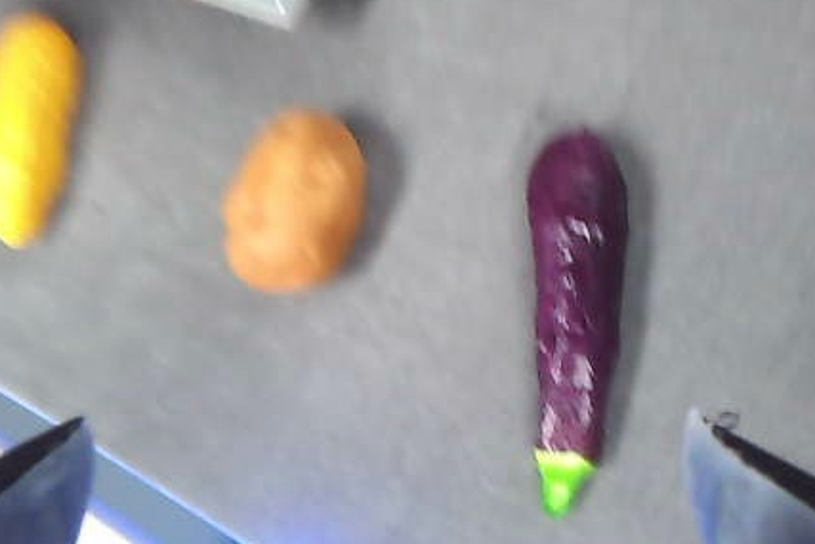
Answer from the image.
<question>Please work out how wide the eggplant is. (Unit: centimetres)</question>
<answer>3.5 cm wide.</answer>
<question>So how long's the eggplant? (Unit: centimetres)</question>
<answer>15.2 cm or so.</answer>
<question>Need depth of the eggplant from the camera. (Unit: centimetres)</question>
<answer>36.8 cm.</answer>
